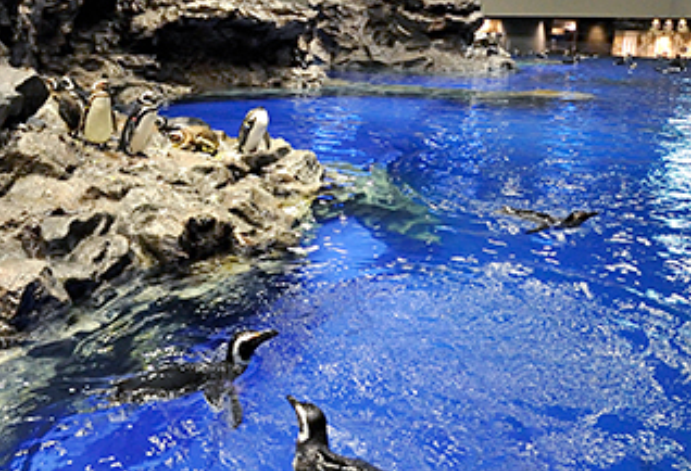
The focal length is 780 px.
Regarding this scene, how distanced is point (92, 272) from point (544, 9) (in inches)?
778

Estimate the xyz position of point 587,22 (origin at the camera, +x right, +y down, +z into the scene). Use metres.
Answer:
(6.37, -5.75, 22.00)

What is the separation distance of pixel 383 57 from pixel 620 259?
13539 mm

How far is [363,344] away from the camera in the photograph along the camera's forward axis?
3896 mm

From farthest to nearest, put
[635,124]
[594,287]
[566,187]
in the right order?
[635,124], [566,187], [594,287]

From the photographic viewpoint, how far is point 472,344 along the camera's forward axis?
157 inches

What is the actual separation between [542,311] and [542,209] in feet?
7.50

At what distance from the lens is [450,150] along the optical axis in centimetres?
892

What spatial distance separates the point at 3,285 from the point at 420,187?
14.1ft

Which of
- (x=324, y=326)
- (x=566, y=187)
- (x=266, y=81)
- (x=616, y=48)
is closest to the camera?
(x=324, y=326)

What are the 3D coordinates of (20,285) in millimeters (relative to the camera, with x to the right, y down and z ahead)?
(-1607, 252, 3669)

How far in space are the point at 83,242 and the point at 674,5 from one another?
1921cm

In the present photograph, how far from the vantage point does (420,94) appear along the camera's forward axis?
13880 mm

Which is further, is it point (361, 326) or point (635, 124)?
point (635, 124)

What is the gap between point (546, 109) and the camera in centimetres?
1213

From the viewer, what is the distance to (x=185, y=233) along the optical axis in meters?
4.90

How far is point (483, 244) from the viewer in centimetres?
557

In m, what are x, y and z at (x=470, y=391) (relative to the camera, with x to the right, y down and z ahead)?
(0.52, 0.67, 3.51)

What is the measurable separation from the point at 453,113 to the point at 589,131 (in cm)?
206

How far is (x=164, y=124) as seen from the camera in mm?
7629

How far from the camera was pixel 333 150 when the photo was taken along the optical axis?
8736 millimetres

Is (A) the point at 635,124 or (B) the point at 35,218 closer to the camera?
(B) the point at 35,218
